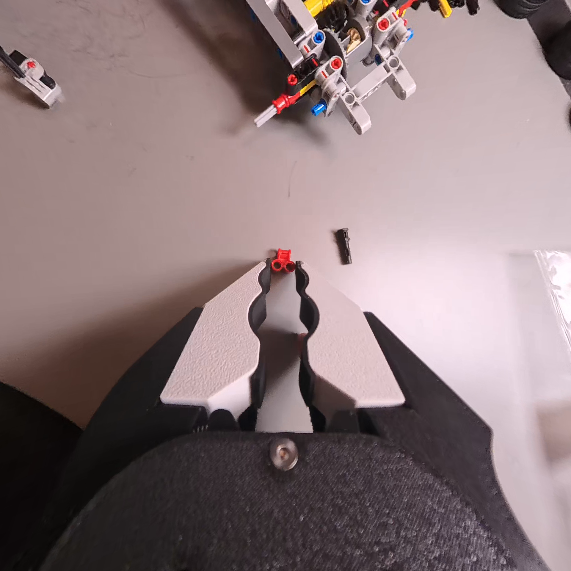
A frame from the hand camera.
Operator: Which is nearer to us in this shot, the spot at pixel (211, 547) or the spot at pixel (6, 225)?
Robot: The spot at pixel (211, 547)
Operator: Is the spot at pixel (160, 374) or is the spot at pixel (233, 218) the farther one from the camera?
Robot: The spot at pixel (233, 218)
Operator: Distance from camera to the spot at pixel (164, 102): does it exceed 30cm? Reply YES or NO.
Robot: NO
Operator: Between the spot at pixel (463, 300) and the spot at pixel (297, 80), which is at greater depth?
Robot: The spot at pixel (463, 300)
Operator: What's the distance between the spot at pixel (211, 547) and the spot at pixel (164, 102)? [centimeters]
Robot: 21.2cm
